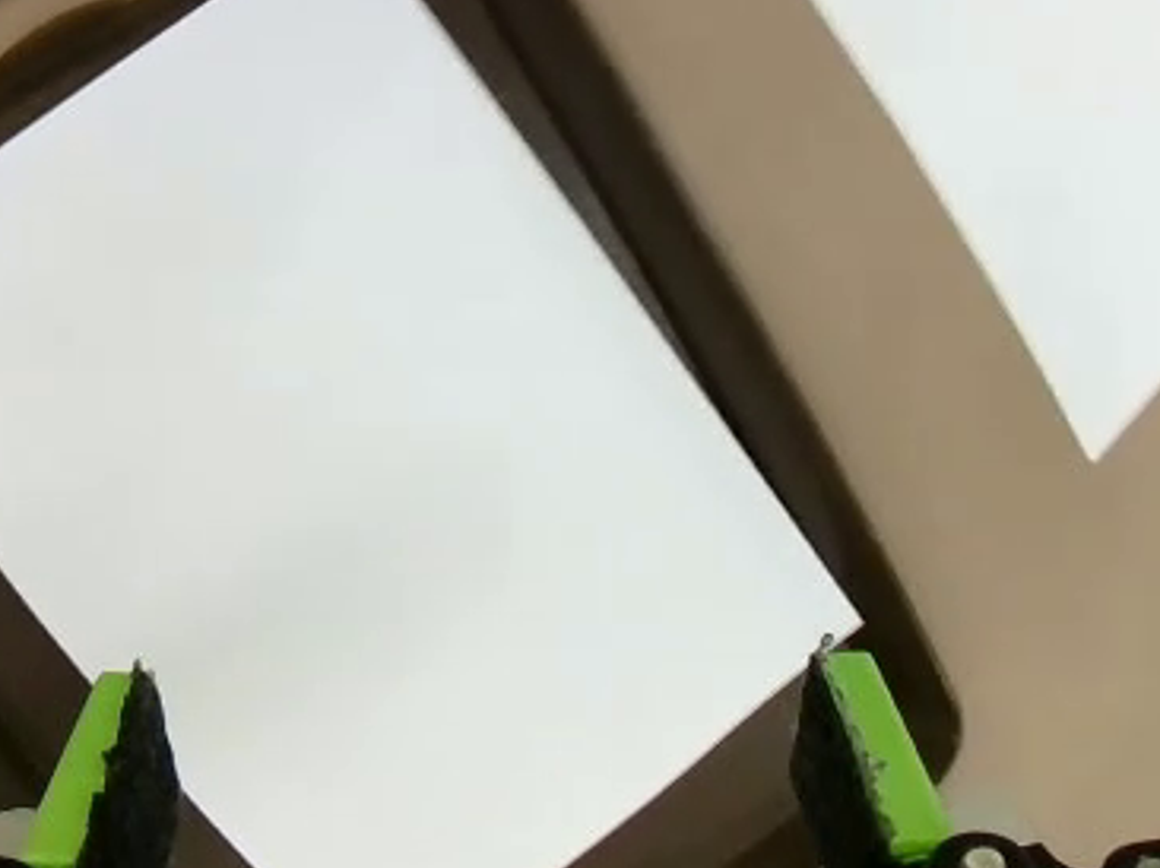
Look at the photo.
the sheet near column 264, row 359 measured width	21 centimetres.
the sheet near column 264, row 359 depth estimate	35 centimetres.
